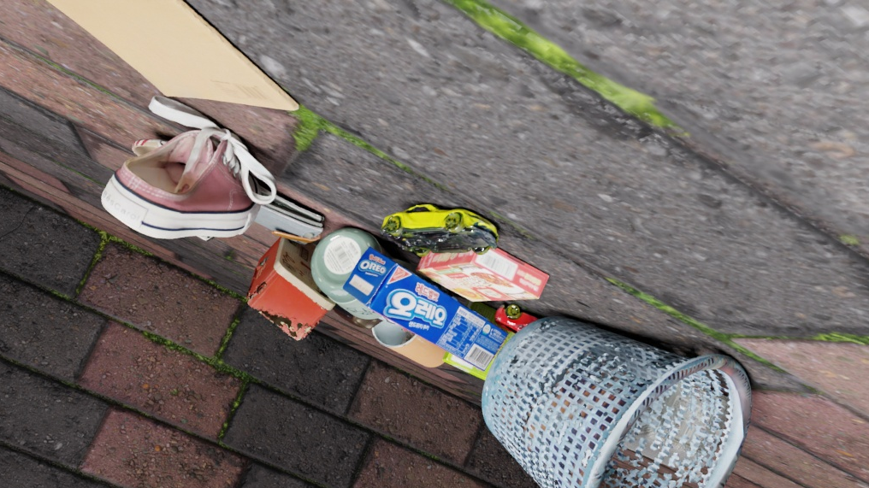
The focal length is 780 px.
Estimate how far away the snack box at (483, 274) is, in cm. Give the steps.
Endpoints: (425, 276), (545, 273)
Physical size ≈ 11.6 cm
Size in the image = √((545 − 425)² + (276 − 273)²) = 120 px
Distance = focal length × physical size ÷ size in the image = 780 × 11.6 ÷ 120 = 75.4 cm
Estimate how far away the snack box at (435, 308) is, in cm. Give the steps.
Endpoints: (352, 269), (495, 356)
Physical size ≈ 18.2 cm
Size in the image = √((495 − 352)² + (356 − 269)²) = 167 px
Distance = focal length × physical size ÷ size in the image = 780 × 18.2 ÷ 167 = 85.0 cm
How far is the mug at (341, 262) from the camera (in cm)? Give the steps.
Endpoints: (355, 227), (355, 317)
Physical size ≈ 10.0 cm
Size in the image = 317 − 227 = 90 px
Distance = focal length × physical size ÷ size in the image = 780 × 10.0 ÷ 90 = 86.7 cm
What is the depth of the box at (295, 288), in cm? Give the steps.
Endpoints: (259, 259), (323, 317)
Physical size ≈ 10.6 cm
Size in the image = √((323 − 259)² + (317 − 259)²) = 86 px
Distance = focal length × physical size ÷ size in the image = 780 × 10.6 ÷ 86 = 96.1 cm
